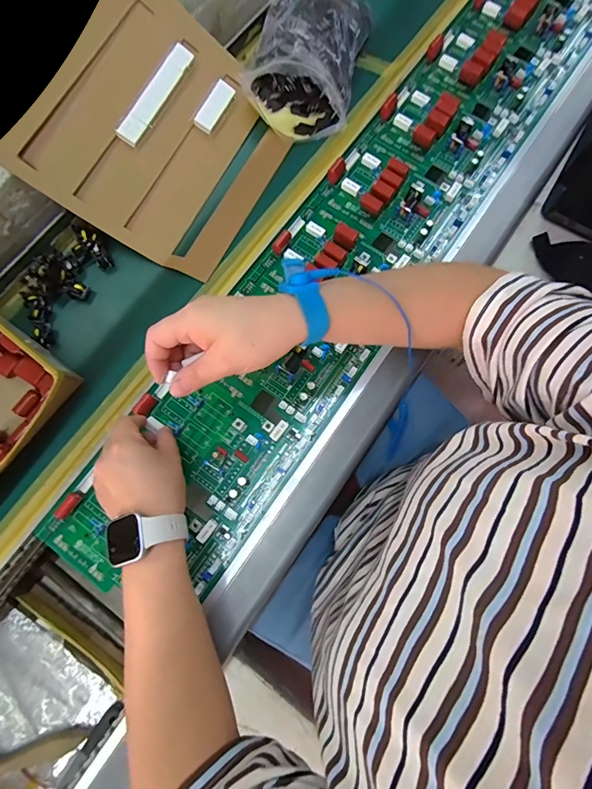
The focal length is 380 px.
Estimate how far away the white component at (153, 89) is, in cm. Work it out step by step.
Edges: (188, 48), (123, 141)
True size ≈ 13.4 cm
Size in pixels = √((188 − 123)² + (141 − 48)²) = 113 px
Depth = focal length × true size / size in pixels = 380 × 13.4 / 113 = 45.1 cm
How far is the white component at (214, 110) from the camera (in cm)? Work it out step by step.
Edges: (229, 84), (199, 128)
True size ≈ 6.7 cm
Size in pixels = √((229 − 199)² + (128 − 84)²) = 53 px
Depth = focal length × true size / size in pixels = 380 × 6.7 / 53 = 48.0 cm
